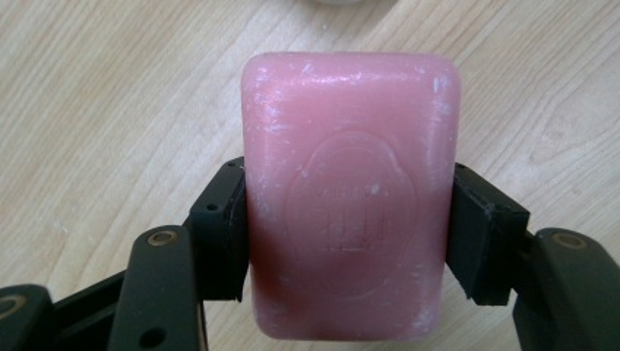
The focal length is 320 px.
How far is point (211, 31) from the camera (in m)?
0.13
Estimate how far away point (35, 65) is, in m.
0.14
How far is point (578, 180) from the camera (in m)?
0.13
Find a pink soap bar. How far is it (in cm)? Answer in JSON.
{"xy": [351, 113], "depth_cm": 6.4}
